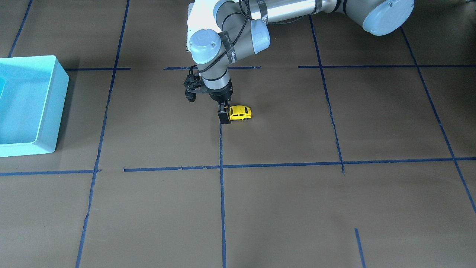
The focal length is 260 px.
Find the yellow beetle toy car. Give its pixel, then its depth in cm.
(236, 112), 87.3 cm
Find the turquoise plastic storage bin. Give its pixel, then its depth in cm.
(33, 89), 91.7 cm
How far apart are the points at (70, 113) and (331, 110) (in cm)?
92.0
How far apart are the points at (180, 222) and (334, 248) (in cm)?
45.8
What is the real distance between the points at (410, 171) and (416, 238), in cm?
21.2
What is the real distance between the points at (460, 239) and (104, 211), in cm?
106.9
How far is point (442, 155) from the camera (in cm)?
88.6
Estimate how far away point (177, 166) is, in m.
0.830
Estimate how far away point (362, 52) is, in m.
1.062
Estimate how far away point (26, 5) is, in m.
1.072
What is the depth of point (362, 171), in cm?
84.8
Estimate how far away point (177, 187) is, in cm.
80.5
